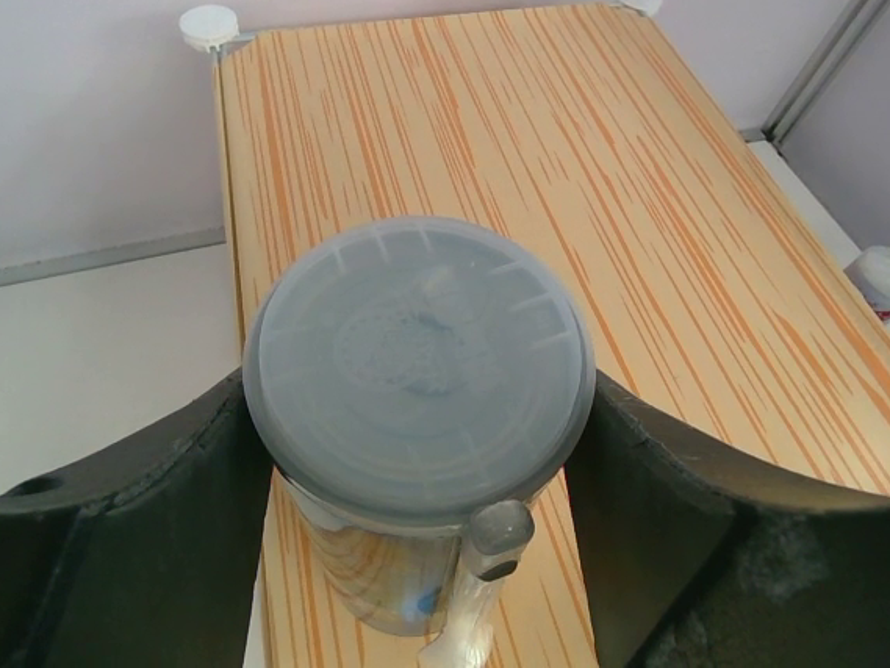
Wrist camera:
1. With the grey translucent lid as the fixed target, is the white knob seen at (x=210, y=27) moved down or up in the image?
down
2. Moving the grey translucent lid horizontally to reach the white knob: right or left?
left
3. Robot gripper fingers open to 3 cm: is the grey translucent lid too wide to fit between them? Answer yes or no.
yes
4. If the white knob stays put, does the grey translucent lid need a nudge closer to the camera or farther from the camera to meet it?
farther
